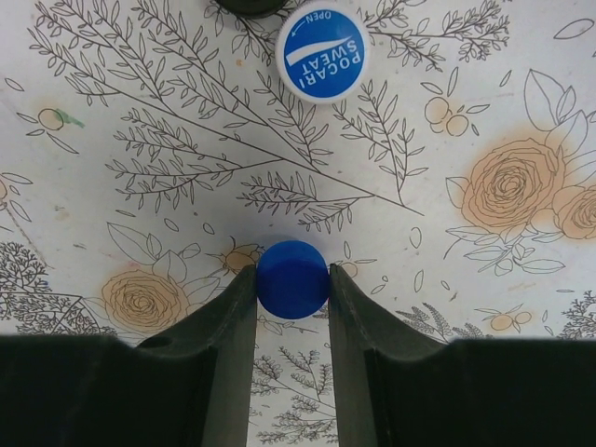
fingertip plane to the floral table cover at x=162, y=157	0.03 m
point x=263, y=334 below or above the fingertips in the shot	below
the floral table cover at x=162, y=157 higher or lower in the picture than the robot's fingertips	higher
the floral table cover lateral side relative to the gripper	left
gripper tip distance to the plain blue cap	0.01 m
